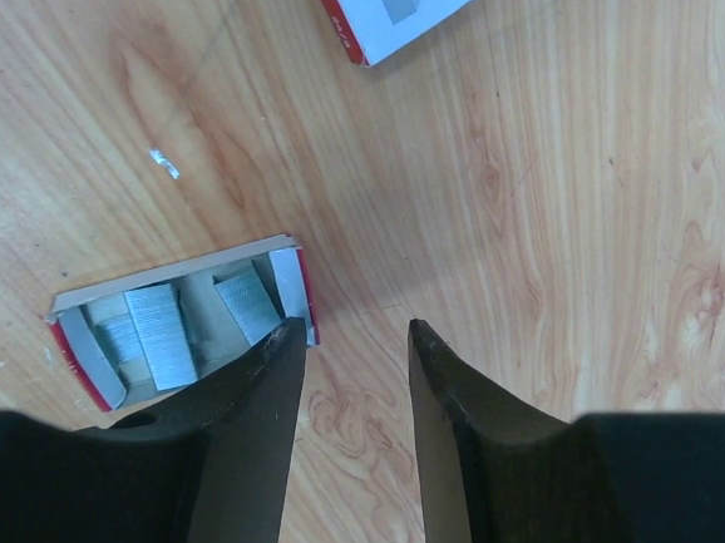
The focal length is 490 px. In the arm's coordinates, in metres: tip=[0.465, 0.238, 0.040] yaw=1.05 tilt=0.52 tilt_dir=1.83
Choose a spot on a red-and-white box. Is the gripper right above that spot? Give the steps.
Red-and-white box: at (381, 9)
Spot straight below the gripper: (336, 298)
Offset right in the image ≈ 0.010 m
Offset up in the image ≈ 0.087 m
Image right, in the arm's axes = (cos(yaw), sin(yaw)) = (cos(1.05), sin(1.05)) = (0.498, 0.867)
Image up, in the arm's axes = (-sin(yaw), cos(yaw)) = (-0.867, 0.498)
Move = offset right * image right + offset up * image up = 0.010 * (0.498, 0.867) + 0.087 * (-0.867, 0.498) = (-0.070, 0.052) m
Target = tip + move = (0.465, 0.238) + (-0.070, 0.052) = (0.395, 0.290) m
Distance to move = sqrt((-0.070)^2 + 0.052^2) = 0.087 m
Lined up (within 0.02 m)? 0.087 >= 0.02, so no
